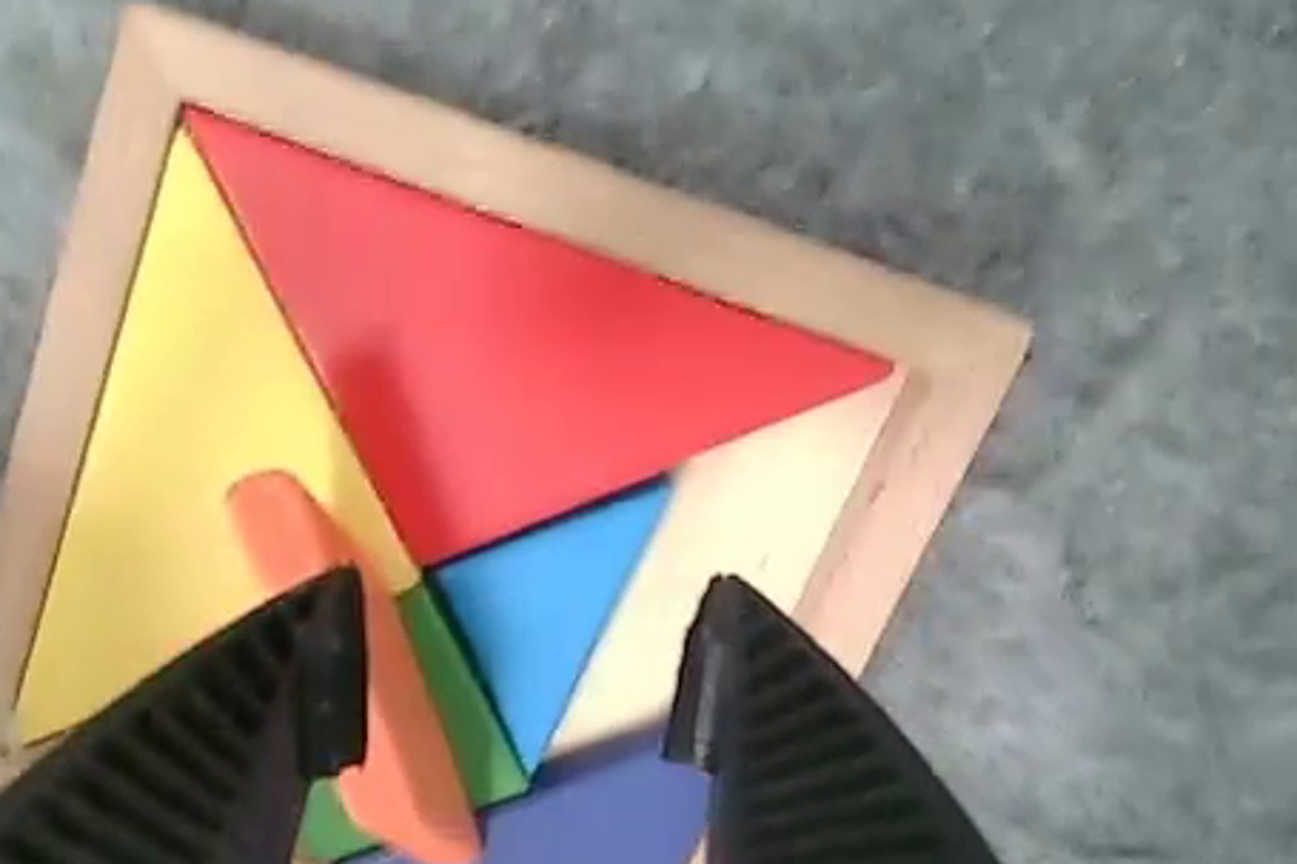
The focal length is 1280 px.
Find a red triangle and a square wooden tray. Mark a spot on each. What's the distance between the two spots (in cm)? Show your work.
Red triangle: at (488, 343), depth ≈ 16.6 cm
Square wooden tray: at (605, 220), depth ≈ 16.2 cm
Gap across the image ≈ 2.1 cm
Depth gap = 16.6 - 16.2 = 0.4 cm
Distance = √(gap across the image² + depth gap²) = √(2.1² + 0.4²) = 2.1 cm
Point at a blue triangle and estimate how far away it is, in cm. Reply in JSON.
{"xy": [545, 594], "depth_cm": 17.7}
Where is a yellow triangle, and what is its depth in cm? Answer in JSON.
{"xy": [189, 443], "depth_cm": 17.4}
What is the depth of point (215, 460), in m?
0.17
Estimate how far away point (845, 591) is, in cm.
17.4
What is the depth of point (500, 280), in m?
0.16
